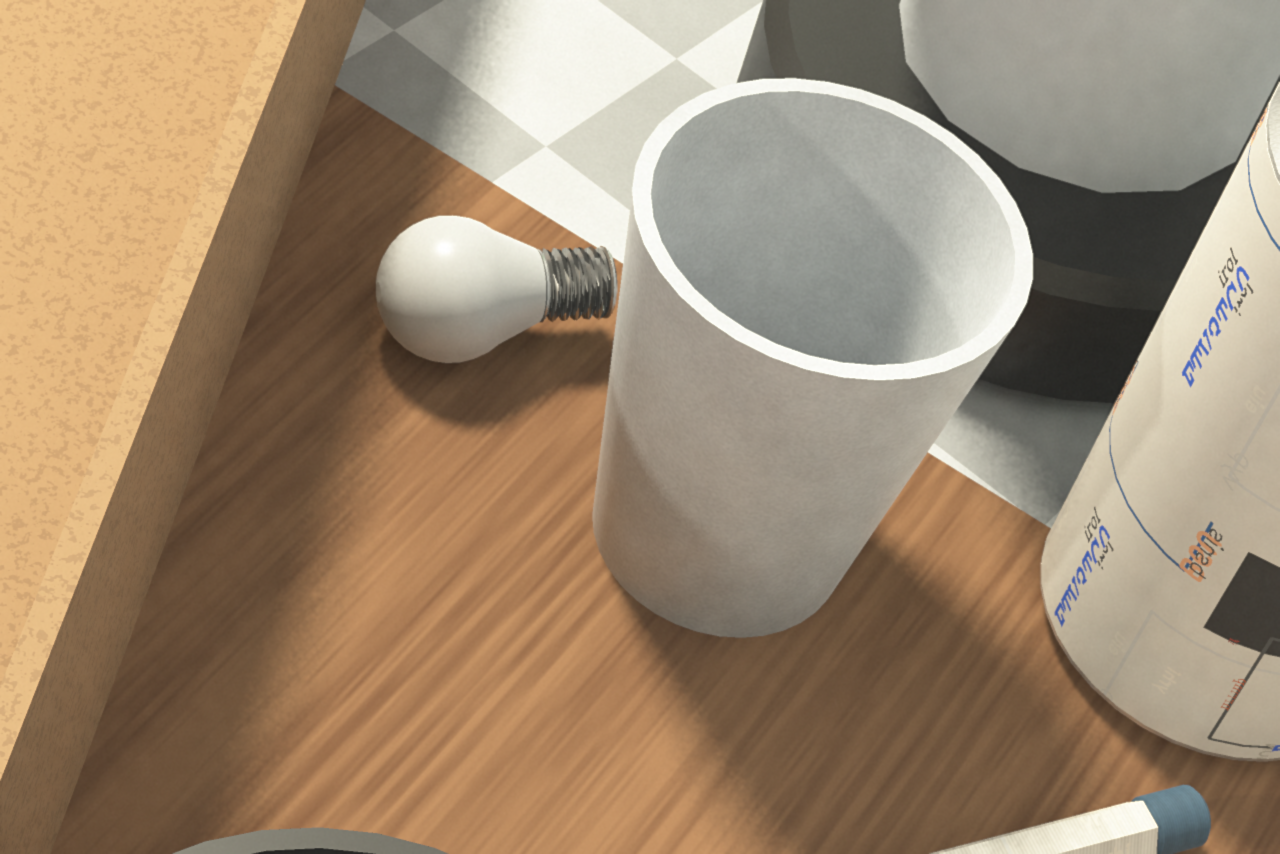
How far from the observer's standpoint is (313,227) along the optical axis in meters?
0.563

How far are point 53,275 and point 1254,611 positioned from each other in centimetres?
22.3

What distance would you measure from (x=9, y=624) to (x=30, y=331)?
0.213 ft

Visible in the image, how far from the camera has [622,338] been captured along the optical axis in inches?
19.12

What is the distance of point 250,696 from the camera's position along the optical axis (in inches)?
19.32

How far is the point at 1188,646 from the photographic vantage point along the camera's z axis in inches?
19.82

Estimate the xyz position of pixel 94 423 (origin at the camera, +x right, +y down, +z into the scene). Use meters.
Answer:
(-0.096, -0.001, 0.517)

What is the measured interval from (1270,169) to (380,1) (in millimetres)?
222

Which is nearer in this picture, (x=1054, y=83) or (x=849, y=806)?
(x=849, y=806)

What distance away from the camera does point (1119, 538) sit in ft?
1.660

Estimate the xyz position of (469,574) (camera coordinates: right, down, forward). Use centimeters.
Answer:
(-3.0, 2.6, 51.7)

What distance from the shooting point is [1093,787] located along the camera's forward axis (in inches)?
20.31

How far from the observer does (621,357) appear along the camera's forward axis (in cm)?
48.8

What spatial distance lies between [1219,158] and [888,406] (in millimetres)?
141

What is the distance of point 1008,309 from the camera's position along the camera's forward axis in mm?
470

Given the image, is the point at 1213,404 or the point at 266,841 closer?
the point at 266,841
